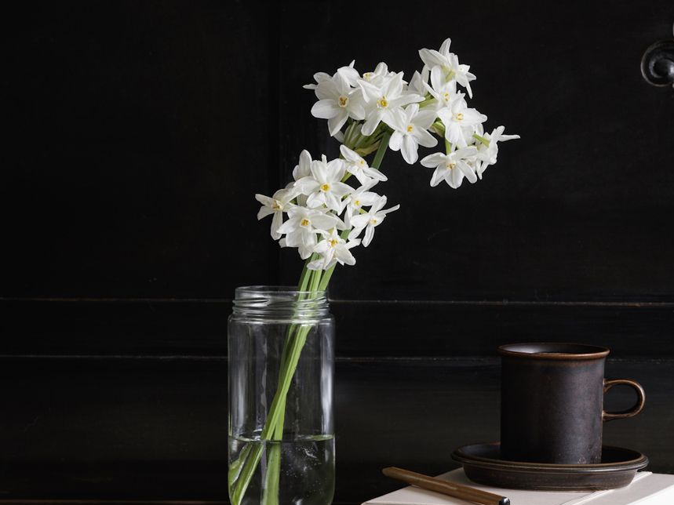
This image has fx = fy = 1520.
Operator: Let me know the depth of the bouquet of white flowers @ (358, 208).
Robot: ~1.051 metres
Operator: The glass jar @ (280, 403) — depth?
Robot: ~1.084 metres
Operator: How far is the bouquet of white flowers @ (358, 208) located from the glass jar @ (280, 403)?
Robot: ~0.153 metres
